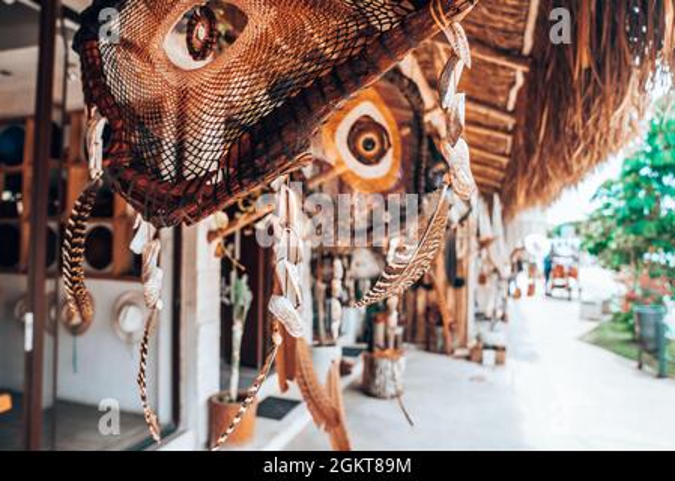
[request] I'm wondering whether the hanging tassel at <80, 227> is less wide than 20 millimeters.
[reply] No
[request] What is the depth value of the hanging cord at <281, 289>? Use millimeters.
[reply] Close to 830 millimeters.
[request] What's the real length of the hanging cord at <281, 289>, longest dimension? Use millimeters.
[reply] It's about 440 millimeters long.
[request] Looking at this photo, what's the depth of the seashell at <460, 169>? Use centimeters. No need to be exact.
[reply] 72 centimeters from the camera.
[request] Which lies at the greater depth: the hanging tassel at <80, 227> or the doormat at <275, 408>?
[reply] My answer is the doormat.
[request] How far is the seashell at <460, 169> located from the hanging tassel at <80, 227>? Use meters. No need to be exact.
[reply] Straight line: 0.68 meters.
